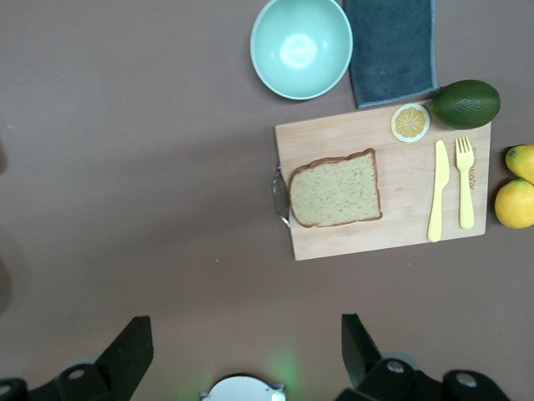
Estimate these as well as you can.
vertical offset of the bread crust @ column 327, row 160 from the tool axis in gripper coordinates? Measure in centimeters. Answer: Up 8.3 centimeters.
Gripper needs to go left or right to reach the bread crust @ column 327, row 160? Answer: Right.
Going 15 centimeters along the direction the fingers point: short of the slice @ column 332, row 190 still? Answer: Yes.
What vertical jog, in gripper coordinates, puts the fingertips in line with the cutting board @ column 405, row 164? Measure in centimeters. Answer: Up 7.7 centimeters.
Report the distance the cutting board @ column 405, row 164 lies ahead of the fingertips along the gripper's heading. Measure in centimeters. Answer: 35.6 centimeters.
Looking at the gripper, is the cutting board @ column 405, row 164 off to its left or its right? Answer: Right.
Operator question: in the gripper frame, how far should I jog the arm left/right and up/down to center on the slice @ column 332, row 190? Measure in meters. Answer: Right 0.116 meters, up 0.037 meters.
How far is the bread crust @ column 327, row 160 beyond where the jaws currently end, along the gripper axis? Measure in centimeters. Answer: 35.2 centimeters.
